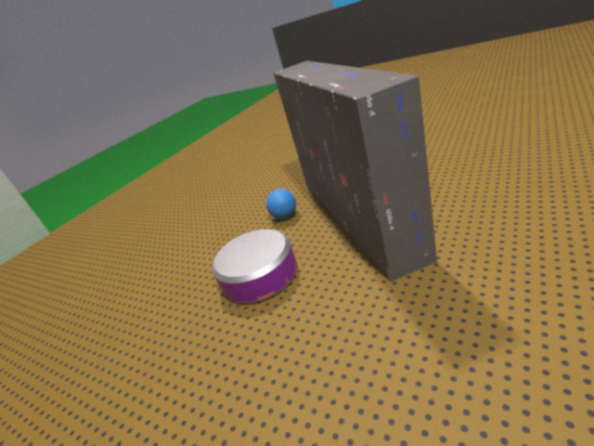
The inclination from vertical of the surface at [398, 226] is 0°.
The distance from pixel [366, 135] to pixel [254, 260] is 165 mm.
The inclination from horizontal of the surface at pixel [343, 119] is 90°.
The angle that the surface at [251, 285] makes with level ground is 90°.
